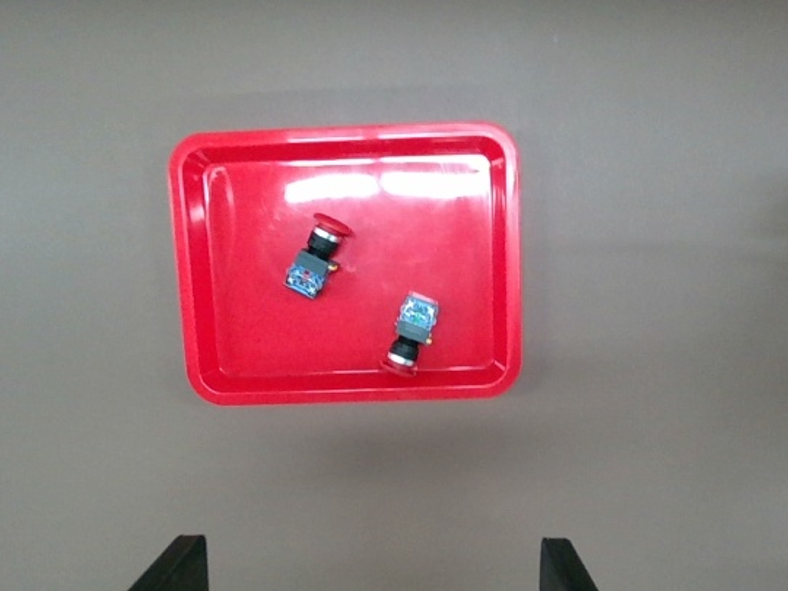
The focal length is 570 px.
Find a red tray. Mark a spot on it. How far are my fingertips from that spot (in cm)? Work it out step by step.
Where the fingertips would meet: pixel (376, 550), depth: about 16.4 cm
Red tray: pixel (425, 194), depth: about 56.4 cm
Forward = object depth - fingertip depth = 56.4 - 16.4 = 40.0 cm
Right of the fingertips: about 2.4 cm
Down from the fingertips: about -20.3 cm
Distance = sqrt(forward^2 + right^2 + down^2) = sqrt(40.0^2 + 2.4^2 + (-20.3)^2) = 44.9 cm
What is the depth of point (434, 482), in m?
0.605
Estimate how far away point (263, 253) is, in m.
0.574
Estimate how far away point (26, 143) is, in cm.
56.2
